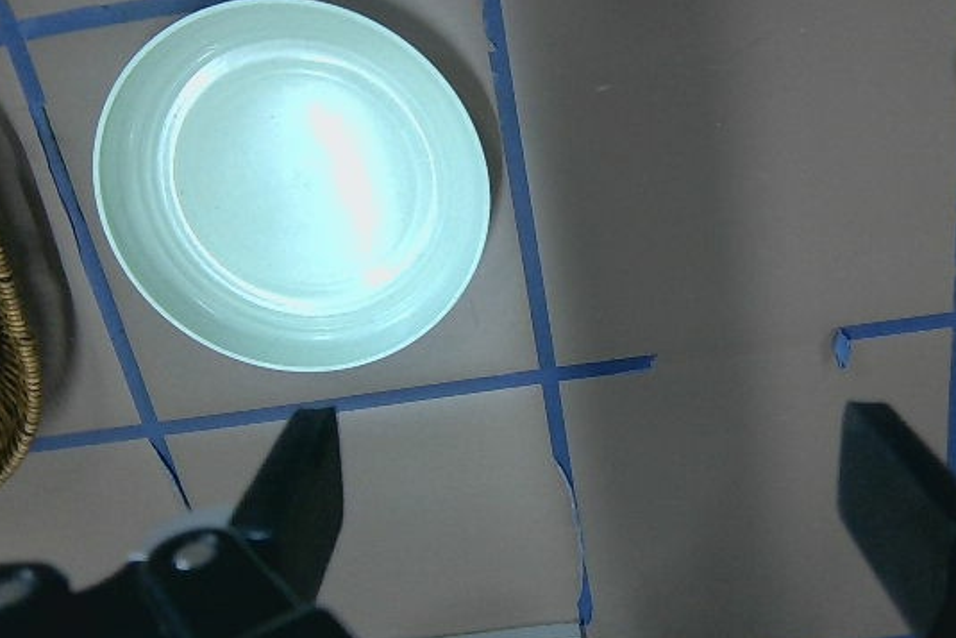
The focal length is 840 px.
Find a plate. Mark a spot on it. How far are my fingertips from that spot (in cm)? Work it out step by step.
Where the fingertips would meet: pixel (588, 424), depth ≈ 15.9 cm
Plate: pixel (293, 192), depth ≈ 43.7 cm
Forward = object depth − fingertip depth = 43.7 − 15.9 = 27.8 cm
Right of the fingertips ≈ -13.4 cm
Down from the fingertips ≈ -5.4 cm
Straight-line distance = √(forward² + right² + down²) = √(27.8² + (-13.4)² + (-5.4)²) = 31.3 cm
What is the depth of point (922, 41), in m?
0.42
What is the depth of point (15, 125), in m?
0.43
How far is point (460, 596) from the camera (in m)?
0.55
